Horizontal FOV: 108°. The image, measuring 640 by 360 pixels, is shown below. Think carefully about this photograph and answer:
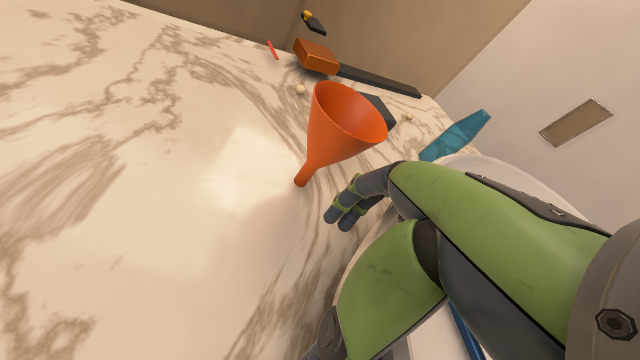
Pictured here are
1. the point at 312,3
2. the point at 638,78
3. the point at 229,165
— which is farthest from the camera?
the point at 312,3

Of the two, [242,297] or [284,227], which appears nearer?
[242,297]

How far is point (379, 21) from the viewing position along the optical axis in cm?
146.0

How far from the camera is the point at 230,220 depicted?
23.7cm

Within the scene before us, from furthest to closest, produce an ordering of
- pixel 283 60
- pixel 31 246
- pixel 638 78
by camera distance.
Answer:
1. pixel 638 78
2. pixel 283 60
3. pixel 31 246

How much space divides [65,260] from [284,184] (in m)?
0.195

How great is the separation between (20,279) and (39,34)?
270 mm

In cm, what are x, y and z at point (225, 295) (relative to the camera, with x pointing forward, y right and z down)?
(19.7, -8.0, 9.7)

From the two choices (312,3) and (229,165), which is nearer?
(229,165)

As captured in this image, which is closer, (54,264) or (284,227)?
(54,264)

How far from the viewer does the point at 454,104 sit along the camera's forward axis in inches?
43.05

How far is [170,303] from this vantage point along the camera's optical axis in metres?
0.177

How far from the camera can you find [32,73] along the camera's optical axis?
22.7cm

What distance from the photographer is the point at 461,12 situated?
3.590 feet

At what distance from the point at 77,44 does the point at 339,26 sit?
182.5 centimetres

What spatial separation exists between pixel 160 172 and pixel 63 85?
0.132 meters

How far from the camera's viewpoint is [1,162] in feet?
0.582

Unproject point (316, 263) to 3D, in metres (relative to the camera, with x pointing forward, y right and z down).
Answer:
(0.255, -0.004, 0.091)

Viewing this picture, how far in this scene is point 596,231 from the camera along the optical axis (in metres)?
0.054

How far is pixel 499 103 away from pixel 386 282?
3.885 feet

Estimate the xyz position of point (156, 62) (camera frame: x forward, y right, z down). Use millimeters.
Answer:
(313, -219, -157)

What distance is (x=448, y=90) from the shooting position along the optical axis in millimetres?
1111

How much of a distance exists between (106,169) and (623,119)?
1.237 metres
